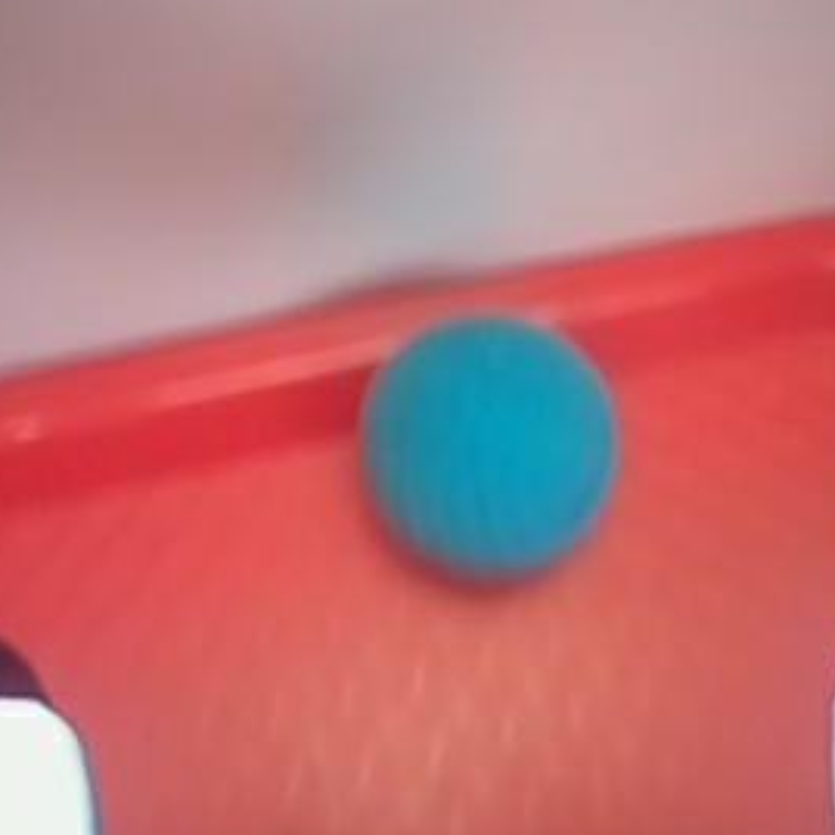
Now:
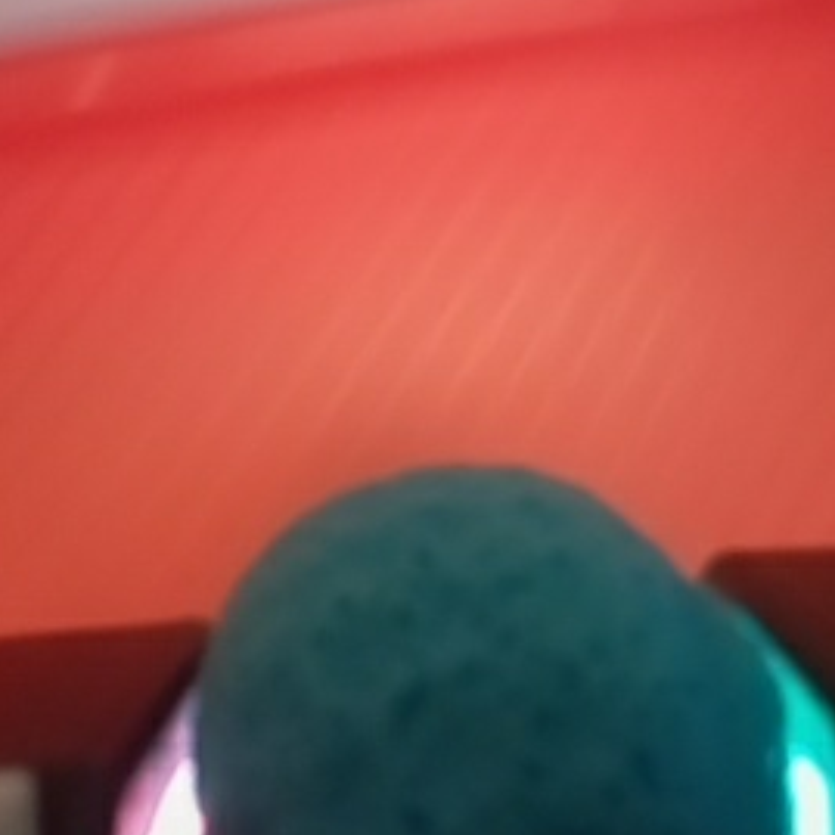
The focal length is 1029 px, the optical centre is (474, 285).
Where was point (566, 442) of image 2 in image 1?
out of view
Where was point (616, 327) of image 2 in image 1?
[603, 687]
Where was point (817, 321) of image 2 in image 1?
[834, 650]
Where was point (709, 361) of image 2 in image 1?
[719, 716]
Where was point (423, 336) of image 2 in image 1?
[372, 726]
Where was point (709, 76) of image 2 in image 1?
[661, 388]
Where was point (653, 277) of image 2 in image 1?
[637, 621]
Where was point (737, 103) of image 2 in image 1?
[696, 414]
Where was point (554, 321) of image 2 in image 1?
[528, 688]
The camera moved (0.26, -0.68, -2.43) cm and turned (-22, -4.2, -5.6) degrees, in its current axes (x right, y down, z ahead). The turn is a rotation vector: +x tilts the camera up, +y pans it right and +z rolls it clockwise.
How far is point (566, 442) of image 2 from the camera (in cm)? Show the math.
In image 1: out of view, so can't triangulate
Estimated depth ≈ 19.7 cm
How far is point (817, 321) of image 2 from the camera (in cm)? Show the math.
In image 1: (834, 650)
Lens distortion: small
Corrected for the turn = (834, 650) rotated by (22, 4.2, 5.6) degrees = (878, 280)
Parallax in x = 878 − 817 = 61 px
Pixels from centre = 878 − 474 = 404 px
Depth = (focal length × move right − pixels from centre × move ahead) ÷ parallax = (1029 × 0.26 − 404 × (-2.43)) ÷ 61 = (267.54 − (-981.72)) ÷ 61 = 1249.26 ÷ 61 = 20.5 cm
